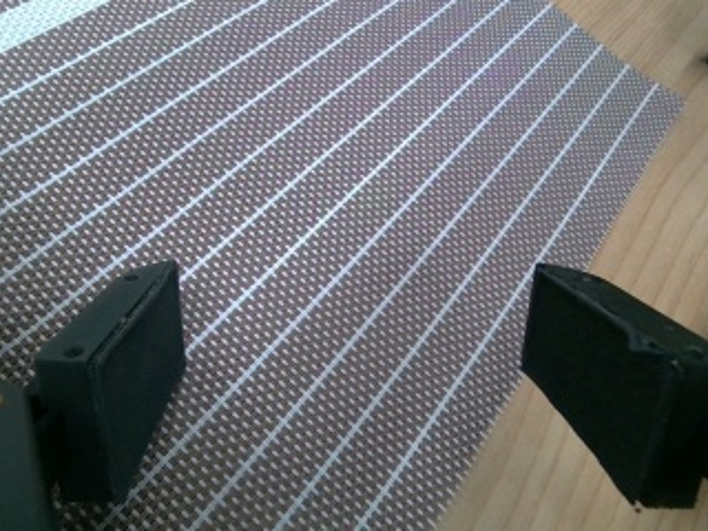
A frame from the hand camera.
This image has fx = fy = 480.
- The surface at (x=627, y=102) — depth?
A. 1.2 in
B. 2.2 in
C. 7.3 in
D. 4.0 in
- C
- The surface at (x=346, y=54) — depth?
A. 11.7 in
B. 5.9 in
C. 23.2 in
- B
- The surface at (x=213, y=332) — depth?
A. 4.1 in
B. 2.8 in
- A
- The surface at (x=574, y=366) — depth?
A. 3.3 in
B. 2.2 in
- A
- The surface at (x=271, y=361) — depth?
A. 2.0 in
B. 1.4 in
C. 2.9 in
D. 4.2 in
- D
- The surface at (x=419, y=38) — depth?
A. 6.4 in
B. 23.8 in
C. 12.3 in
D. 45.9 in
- A
